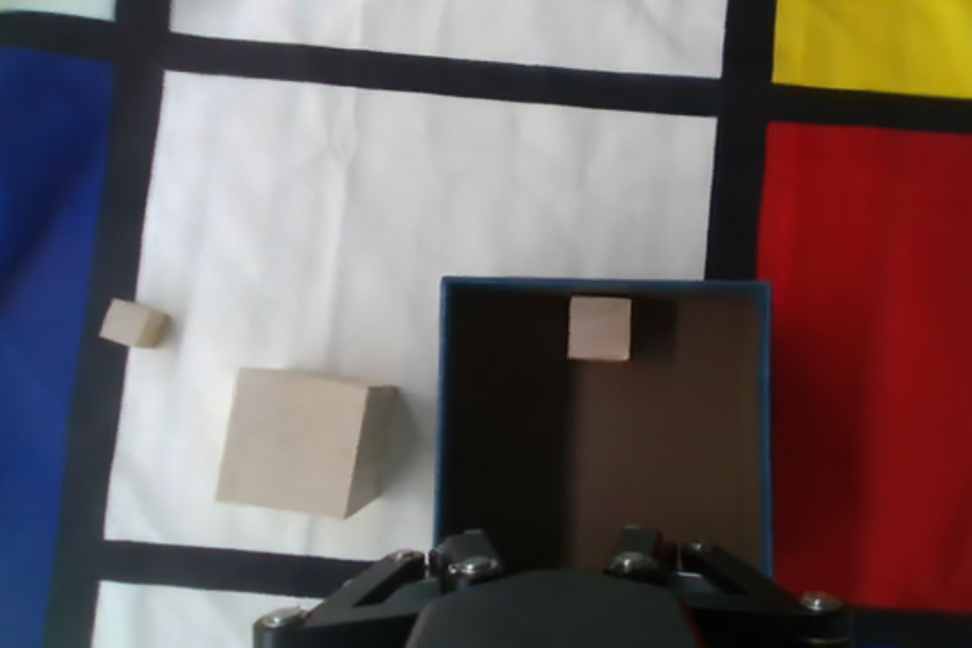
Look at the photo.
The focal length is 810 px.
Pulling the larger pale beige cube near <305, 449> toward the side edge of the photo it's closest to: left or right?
Left.
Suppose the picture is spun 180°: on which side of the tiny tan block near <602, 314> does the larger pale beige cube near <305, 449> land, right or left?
Right.
